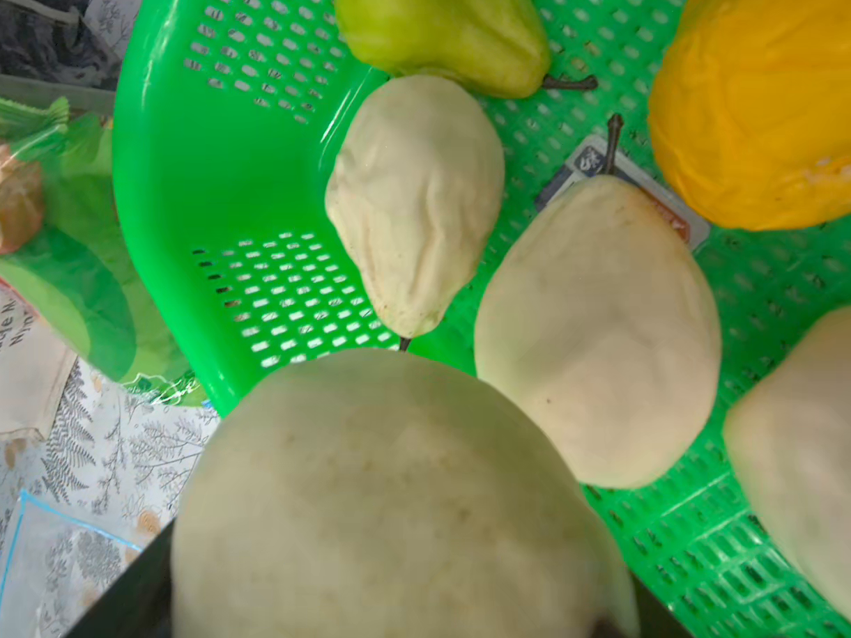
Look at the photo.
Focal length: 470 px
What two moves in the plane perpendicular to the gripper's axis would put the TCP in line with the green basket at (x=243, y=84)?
Left by 2.3 inches, up by 2.5 inches
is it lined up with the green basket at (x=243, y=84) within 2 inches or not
No
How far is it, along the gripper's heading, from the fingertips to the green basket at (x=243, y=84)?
Roughly 6.5 inches
